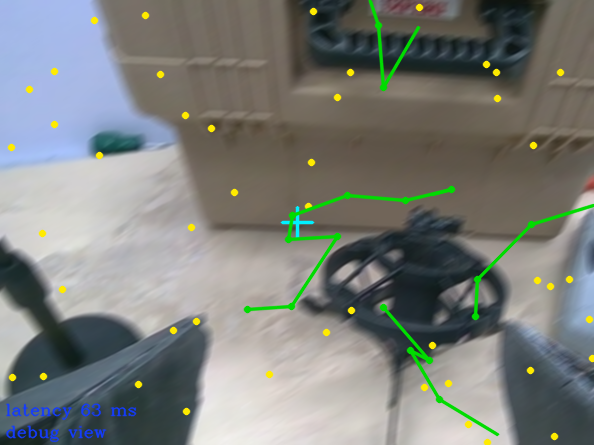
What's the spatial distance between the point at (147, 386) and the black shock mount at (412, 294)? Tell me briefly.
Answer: Straight line: 155 mm.
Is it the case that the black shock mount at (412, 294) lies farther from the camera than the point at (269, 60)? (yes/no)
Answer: No
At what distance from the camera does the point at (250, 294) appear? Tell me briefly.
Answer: About 543 mm from the camera.
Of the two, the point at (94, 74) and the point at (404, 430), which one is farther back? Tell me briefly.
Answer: I think the point at (94, 74).
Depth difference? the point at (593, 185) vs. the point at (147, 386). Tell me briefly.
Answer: The point at (593, 185) is 516 mm farther back.
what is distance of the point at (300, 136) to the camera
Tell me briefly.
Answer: Approximately 499 mm.
